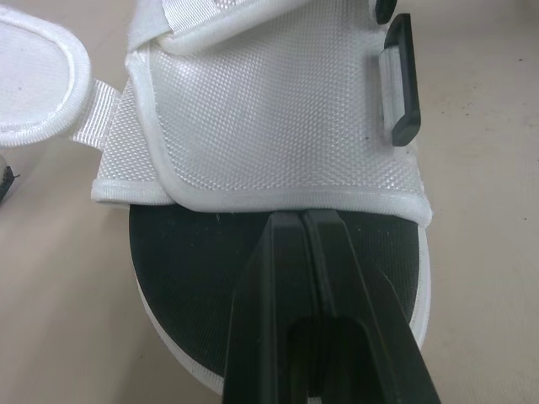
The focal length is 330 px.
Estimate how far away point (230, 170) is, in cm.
10.7
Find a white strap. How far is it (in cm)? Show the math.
Location: (94, 124)
Opposite edges: (86, 144), (112, 87)
Size in the image = √((112 − 86)² + (144 − 87)²) = 63 px
True size ≈ 2.3 cm
Depth = focal length × true size ÷ size in the image = 330 × 2.3 ÷ 63 = 12.0 cm
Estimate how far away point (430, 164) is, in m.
0.105
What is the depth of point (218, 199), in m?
0.106
